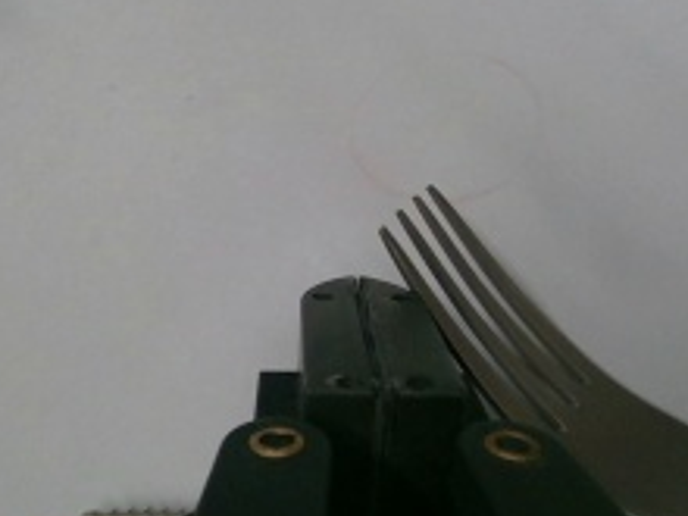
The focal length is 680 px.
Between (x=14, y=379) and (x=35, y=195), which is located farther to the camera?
(x=35, y=195)

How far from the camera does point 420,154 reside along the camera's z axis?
0.460ft

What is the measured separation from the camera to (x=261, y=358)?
12.5 centimetres

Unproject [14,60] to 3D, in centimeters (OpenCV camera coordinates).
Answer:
(-9.0, -5.4, 17.9)

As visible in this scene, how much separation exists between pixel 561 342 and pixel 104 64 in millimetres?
131

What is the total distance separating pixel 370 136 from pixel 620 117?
48 millimetres

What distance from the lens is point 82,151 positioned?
15.8 cm

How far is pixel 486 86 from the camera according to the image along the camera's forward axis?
14.6 centimetres

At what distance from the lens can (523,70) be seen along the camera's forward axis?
14.6 cm

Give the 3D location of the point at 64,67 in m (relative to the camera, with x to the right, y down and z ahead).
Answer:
(-0.073, -0.050, 0.174)

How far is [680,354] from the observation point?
113 millimetres

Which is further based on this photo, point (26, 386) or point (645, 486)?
point (26, 386)

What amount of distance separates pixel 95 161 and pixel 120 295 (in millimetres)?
38

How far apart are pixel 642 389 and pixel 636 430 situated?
0.043 ft

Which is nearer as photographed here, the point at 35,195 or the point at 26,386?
the point at 26,386

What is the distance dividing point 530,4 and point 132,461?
0.414 feet

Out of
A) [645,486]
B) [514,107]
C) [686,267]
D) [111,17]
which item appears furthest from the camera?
[111,17]

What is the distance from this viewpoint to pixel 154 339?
131 millimetres

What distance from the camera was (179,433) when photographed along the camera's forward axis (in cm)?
12.0

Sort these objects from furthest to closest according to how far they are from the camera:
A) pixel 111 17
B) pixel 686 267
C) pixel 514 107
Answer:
pixel 111 17
pixel 514 107
pixel 686 267

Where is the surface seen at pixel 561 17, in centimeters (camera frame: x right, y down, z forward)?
(4.6, -5.1, 15.1)

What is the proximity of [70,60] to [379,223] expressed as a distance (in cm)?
9.9

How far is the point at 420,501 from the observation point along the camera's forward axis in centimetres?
7.3
